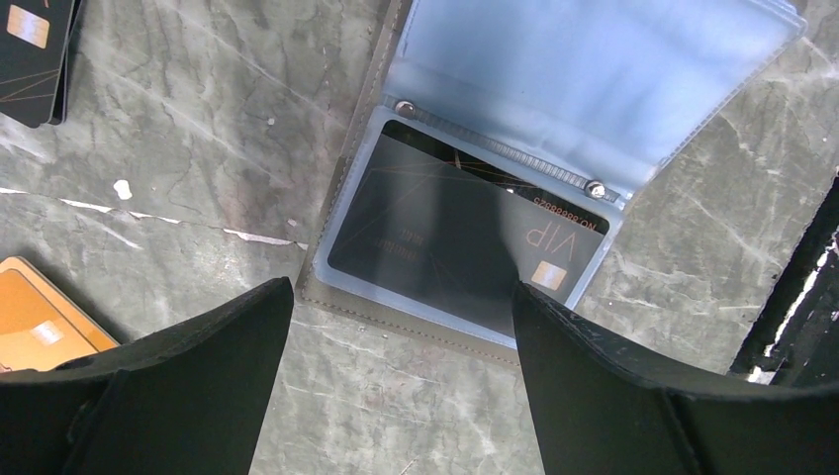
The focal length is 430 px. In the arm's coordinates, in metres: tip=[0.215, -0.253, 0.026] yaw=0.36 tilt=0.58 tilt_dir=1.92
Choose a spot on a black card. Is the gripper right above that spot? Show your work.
Black card: pixel (452, 230)
Where the gripper would land: (401, 288)
Error right in the image ≈ 0.018 m
Error up in the image ≈ 0.021 m
Image right, in the arm's axes = (cos(yaw), sin(yaw)) = (cos(0.36), sin(0.36)) = (0.936, 0.352)
Image up, in the arm's axes = (-sin(yaw), cos(yaw)) = (-0.352, 0.936)
Move = error right * image right + error up * image up = 0.018 * (0.936, 0.352) + 0.021 * (-0.352, 0.936) = (0.009, 0.026) m
Goal = tip + move = (0.215, -0.253) + (0.009, 0.026) = (0.224, -0.227) m
Distance to move = sqrt(0.009^2 + 0.026^2) = 0.028 m
Lined up (within 0.02 m)? 0.028 >= 0.02, so no
